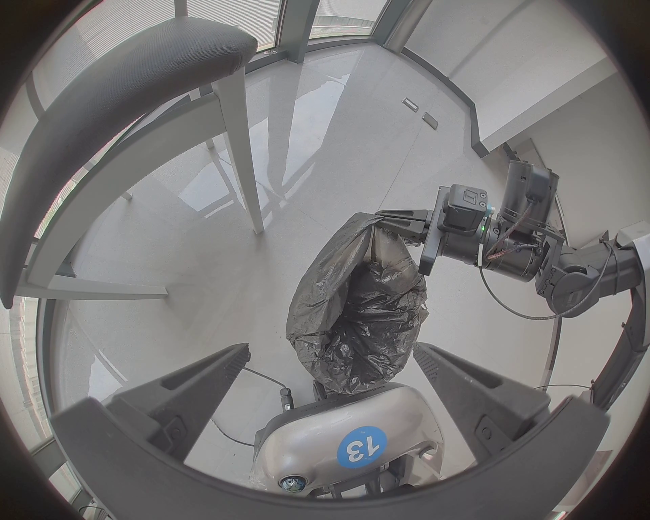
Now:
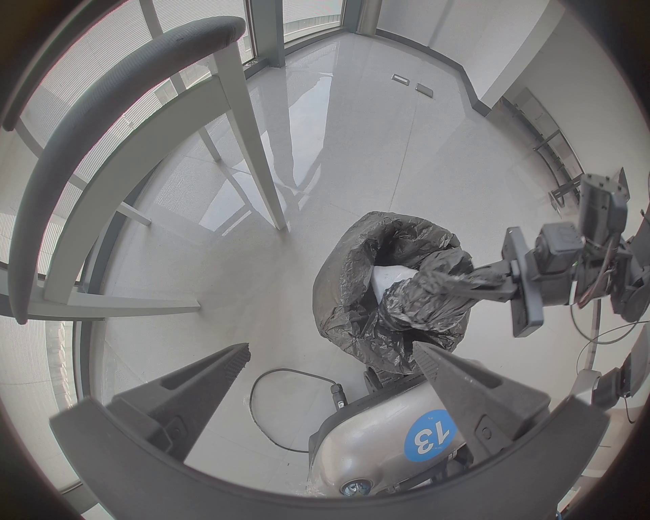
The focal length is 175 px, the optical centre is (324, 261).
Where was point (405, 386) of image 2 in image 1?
[347, 400]
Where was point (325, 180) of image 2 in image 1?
[311, 192]
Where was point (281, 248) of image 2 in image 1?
[255, 251]
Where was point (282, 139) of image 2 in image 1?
[279, 140]
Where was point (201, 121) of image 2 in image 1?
[196, 140]
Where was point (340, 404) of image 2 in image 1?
[287, 407]
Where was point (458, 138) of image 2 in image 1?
[448, 175]
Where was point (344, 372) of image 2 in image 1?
[294, 377]
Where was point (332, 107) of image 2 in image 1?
[336, 118]
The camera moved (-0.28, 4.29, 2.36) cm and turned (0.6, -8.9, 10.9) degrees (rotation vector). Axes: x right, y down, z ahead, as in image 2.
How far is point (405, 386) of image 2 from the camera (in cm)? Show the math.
Same point in image 1: (347, 400)
Lens distortion: too large to triangulate
Depth ≈ 23.7 cm
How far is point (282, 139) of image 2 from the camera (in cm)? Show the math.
Same point in image 1: (279, 140)
Lens distortion: too large to triangulate
Depth ≈ 54.1 cm
